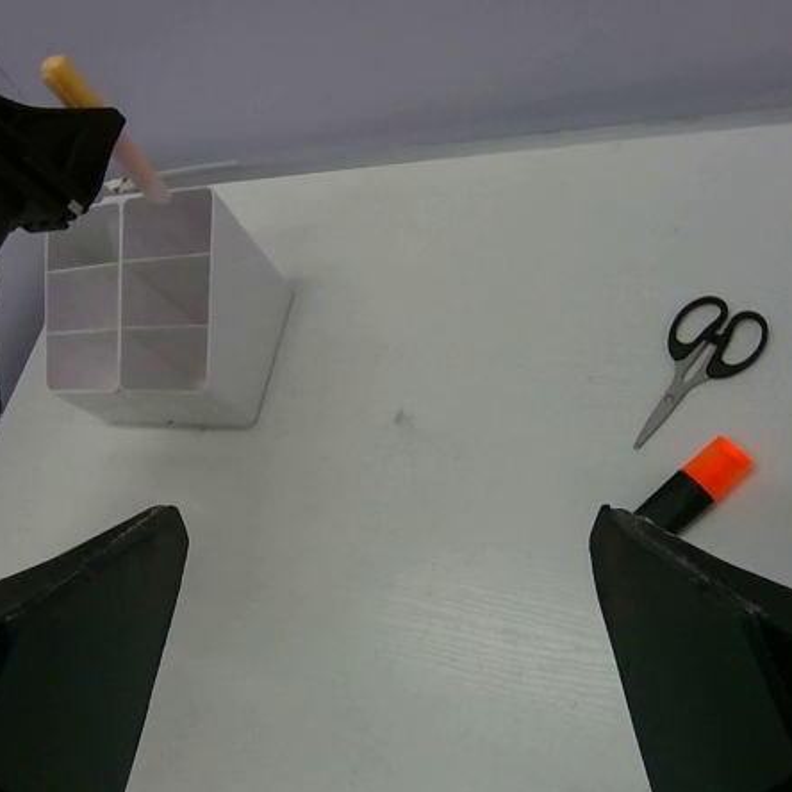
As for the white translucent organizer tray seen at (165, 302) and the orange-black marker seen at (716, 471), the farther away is the white translucent organizer tray.
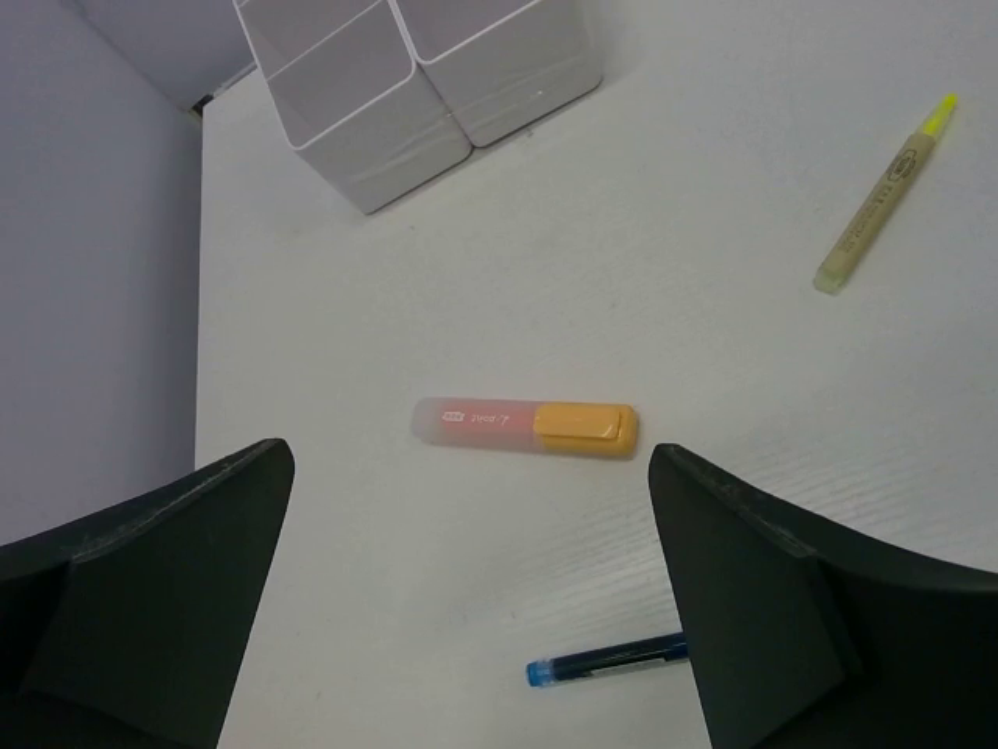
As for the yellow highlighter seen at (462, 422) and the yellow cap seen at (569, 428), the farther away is the yellow highlighter.
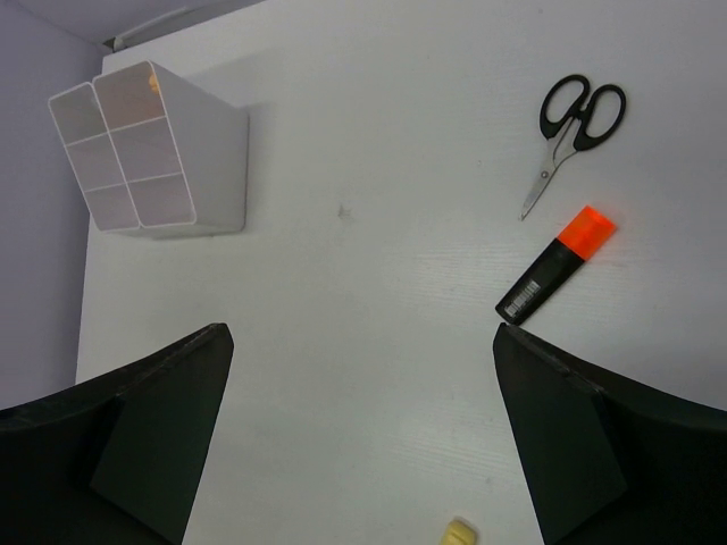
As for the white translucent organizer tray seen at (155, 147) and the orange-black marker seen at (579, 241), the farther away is the white translucent organizer tray.
